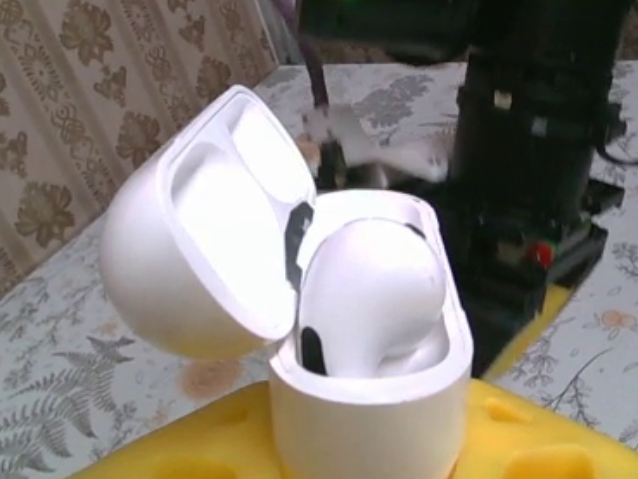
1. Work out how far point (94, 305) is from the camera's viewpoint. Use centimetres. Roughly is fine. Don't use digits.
fifty-nine centimetres
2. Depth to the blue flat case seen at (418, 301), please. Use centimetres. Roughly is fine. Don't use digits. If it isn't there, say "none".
none
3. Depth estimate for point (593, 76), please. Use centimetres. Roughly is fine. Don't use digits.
twenty-four centimetres
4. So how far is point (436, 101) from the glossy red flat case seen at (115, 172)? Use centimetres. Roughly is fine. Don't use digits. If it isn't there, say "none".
none
